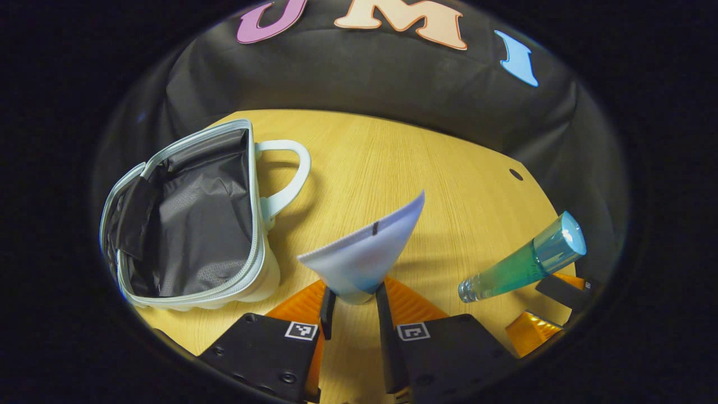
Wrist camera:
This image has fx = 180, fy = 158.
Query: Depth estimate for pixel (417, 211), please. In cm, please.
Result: Maybe 7.1 cm.
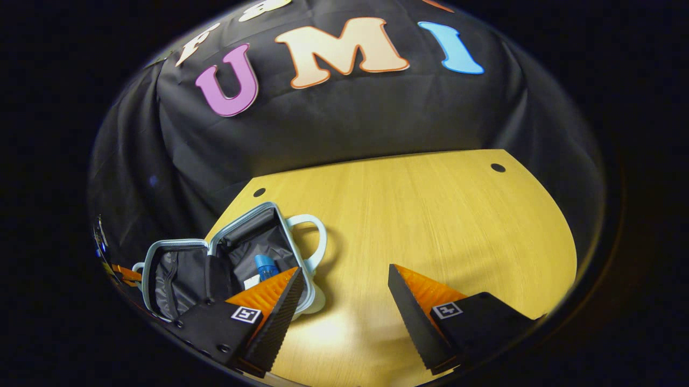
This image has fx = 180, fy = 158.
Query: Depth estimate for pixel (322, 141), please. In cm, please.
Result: Maybe 57.8 cm.
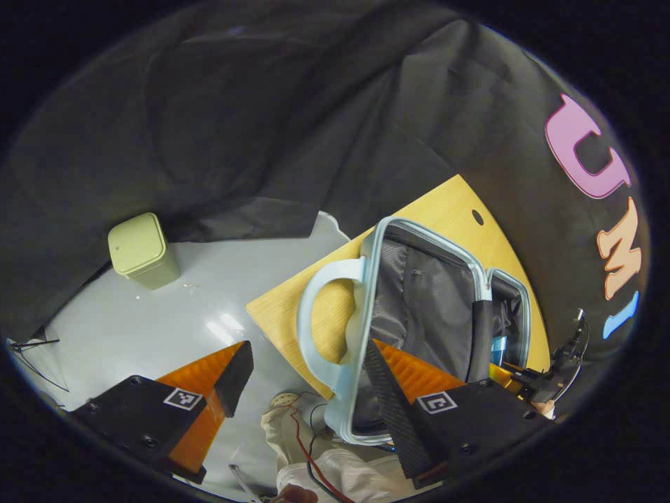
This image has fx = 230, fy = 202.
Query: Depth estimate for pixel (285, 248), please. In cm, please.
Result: Maybe 103.6 cm.
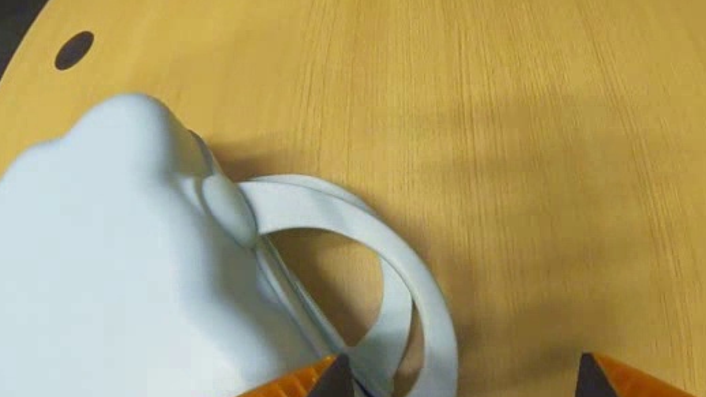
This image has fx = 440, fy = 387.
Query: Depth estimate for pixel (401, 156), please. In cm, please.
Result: Maybe 29.0 cm.
